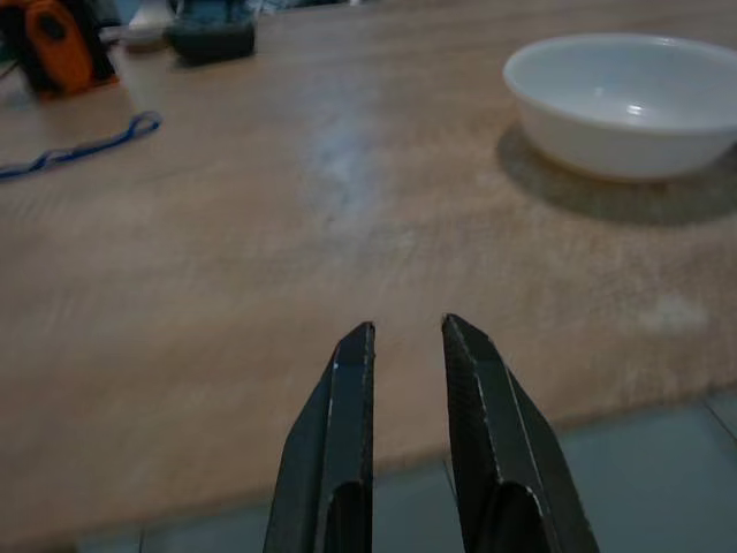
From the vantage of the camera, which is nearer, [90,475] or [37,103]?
[90,475]

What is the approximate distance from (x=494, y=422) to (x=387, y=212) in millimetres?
190

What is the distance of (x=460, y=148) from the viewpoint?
30.6cm

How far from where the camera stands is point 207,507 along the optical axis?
14.0 cm

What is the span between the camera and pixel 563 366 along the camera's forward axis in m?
0.171

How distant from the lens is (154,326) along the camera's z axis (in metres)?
0.198

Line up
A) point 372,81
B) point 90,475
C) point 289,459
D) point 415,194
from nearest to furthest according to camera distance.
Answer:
point 289,459, point 90,475, point 415,194, point 372,81

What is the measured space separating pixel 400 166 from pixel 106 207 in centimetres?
17.7

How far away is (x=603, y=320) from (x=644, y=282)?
1.28 inches

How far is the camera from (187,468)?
150 millimetres

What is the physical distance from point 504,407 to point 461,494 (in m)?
0.018

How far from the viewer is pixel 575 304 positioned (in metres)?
0.195

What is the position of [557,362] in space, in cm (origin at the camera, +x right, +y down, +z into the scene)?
(6.8, 3.2, 17.3)

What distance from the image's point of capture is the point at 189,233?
24.9 cm

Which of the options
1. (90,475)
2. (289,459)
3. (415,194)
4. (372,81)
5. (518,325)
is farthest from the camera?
(372,81)

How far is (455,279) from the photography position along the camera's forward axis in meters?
0.210

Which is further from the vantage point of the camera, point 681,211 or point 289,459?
point 681,211

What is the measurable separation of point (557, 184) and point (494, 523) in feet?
0.768

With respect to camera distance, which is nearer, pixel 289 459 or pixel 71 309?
pixel 289 459

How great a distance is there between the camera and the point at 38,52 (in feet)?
1.271

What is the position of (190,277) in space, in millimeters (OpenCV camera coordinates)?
(-87, 1, 222)

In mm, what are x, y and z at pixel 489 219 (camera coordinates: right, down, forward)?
(60, -29, 244)
